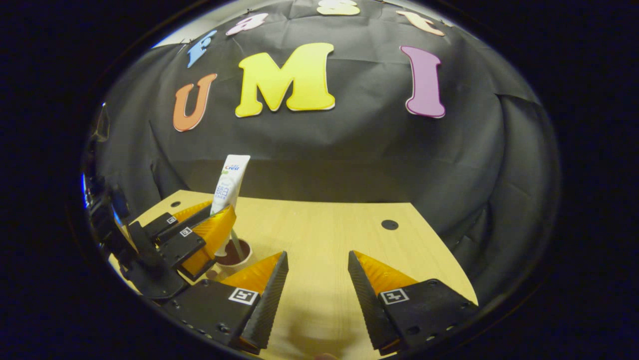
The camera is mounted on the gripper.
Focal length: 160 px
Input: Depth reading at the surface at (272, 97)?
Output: 16.7 inches.
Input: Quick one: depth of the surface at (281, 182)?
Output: 21.1 inches.
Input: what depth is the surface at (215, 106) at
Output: 17.4 inches.
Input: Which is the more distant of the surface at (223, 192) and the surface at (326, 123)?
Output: The surface at (326, 123).
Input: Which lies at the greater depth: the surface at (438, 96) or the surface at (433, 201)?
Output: The surface at (433, 201).
